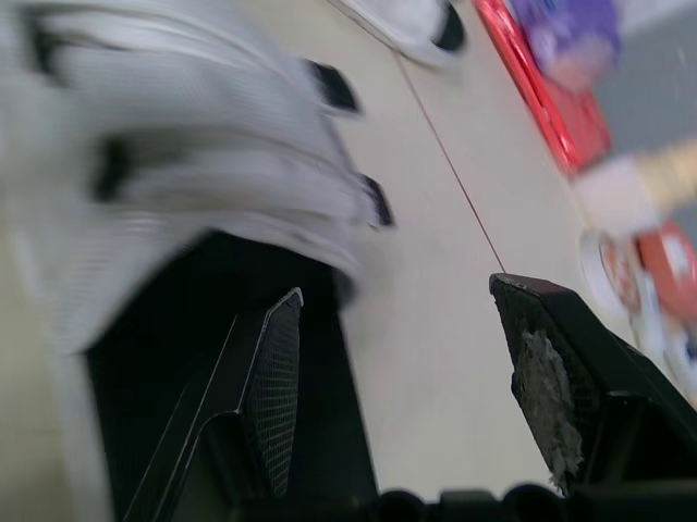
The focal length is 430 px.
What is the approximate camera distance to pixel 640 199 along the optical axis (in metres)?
0.408

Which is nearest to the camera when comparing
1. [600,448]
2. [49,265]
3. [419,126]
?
[600,448]

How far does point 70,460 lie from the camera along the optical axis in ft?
0.342

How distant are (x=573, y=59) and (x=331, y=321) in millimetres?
431

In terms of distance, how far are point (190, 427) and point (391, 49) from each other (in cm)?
29.6

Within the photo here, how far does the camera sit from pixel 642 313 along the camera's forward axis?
1.429 ft

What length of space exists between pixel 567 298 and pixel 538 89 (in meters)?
0.436

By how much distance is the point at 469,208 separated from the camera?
0.298m

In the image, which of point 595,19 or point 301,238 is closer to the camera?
point 301,238

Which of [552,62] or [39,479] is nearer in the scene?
[39,479]

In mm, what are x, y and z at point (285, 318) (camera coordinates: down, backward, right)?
(12, -90, -14)

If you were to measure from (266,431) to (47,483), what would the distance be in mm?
72

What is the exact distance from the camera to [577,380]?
65 millimetres

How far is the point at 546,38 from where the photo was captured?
424mm

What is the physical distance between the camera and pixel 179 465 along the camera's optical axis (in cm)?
5.5

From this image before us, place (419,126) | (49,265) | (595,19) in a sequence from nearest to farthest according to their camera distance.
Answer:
1. (49,265)
2. (419,126)
3. (595,19)

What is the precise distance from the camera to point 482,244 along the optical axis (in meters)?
0.294

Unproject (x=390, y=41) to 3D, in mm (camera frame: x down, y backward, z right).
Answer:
(-151, -288, 26)

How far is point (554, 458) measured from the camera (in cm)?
7.2

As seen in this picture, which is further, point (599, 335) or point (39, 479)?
point (39, 479)

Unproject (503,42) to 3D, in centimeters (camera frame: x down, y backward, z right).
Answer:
(-22.8, -43.5, 15.7)

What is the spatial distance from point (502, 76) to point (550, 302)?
1.406 ft
